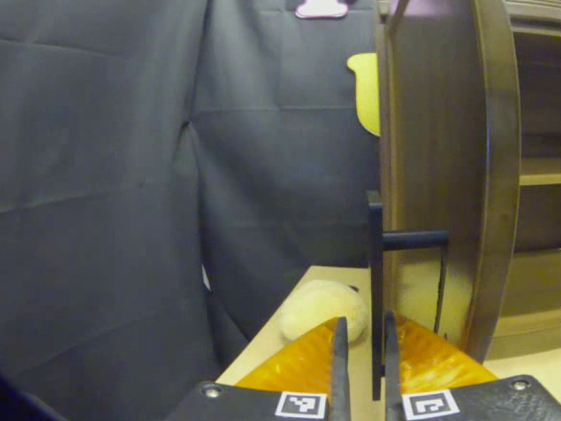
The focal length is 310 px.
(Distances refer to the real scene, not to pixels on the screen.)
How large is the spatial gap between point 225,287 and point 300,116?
797 mm

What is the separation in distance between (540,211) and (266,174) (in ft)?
2.88

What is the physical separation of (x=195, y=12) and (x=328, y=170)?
87.5cm

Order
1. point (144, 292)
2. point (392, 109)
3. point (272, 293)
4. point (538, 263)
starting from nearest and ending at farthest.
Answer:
point (392, 109) < point (538, 263) < point (144, 292) < point (272, 293)

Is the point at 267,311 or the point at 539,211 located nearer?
the point at 539,211

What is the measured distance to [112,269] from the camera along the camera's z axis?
0.74 m

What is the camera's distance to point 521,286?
501 mm

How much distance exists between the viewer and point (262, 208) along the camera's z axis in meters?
1.10

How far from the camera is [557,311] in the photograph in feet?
1.23

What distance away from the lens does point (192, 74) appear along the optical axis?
1007 millimetres

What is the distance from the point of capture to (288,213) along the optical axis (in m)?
1.09

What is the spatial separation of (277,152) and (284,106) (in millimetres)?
184

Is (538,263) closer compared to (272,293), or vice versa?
(538,263)

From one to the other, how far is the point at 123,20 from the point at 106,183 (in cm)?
54.7

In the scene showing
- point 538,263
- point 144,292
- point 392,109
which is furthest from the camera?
point 144,292

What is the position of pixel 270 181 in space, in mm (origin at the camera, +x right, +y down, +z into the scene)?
(-35, -112, 1074)

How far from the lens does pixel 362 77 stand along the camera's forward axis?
0.92 meters

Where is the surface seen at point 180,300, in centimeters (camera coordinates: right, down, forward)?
(-33.5, 33.4, 93.0)

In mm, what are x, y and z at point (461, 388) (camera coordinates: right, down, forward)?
(49, 67, 69)

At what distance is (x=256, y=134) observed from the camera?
1045mm

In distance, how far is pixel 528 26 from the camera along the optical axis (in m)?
0.22

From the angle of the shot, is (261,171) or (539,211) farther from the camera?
(261,171)

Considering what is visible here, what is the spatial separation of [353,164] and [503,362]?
0.82 meters
